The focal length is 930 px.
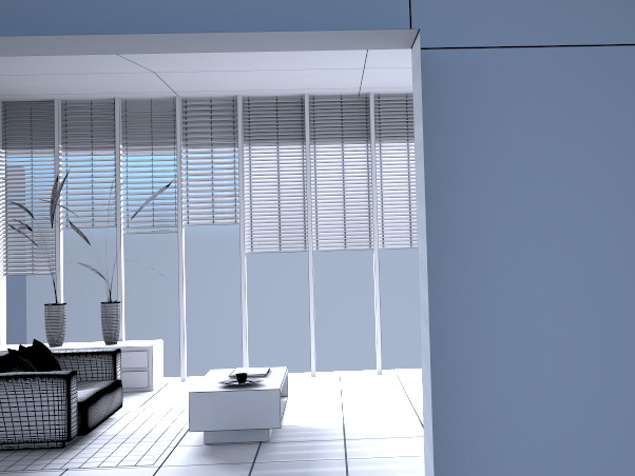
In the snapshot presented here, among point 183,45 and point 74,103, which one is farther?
point 74,103

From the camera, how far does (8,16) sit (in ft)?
12.7

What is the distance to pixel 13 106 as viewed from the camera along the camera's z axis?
10.2 m

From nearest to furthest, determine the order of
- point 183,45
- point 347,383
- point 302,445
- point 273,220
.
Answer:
point 183,45, point 302,445, point 347,383, point 273,220

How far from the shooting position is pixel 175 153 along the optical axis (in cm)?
1020

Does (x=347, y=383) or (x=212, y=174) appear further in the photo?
(x=212, y=174)

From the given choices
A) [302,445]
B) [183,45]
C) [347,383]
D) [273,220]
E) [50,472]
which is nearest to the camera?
[183,45]

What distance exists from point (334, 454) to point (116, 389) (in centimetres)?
238

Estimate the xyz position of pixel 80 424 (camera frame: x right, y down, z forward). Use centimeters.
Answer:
(-172, 136, 696)

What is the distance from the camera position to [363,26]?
3.86 m

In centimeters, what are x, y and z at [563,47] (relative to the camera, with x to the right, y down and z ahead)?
(104, -80, 384)

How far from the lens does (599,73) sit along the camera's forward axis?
151 inches

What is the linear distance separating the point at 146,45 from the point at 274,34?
0.54m

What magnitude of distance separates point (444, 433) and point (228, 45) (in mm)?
1811

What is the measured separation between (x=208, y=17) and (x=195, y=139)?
6.40 metres

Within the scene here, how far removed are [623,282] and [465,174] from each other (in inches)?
31.7

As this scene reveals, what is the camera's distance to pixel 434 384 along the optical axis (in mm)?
3841

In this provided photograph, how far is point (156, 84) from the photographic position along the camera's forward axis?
9.35 m

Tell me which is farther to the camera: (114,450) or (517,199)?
(114,450)

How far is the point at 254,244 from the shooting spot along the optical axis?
400 inches

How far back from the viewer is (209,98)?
33.7 feet

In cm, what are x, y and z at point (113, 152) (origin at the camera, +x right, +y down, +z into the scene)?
(-221, -94, 1023)

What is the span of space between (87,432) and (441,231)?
161 inches
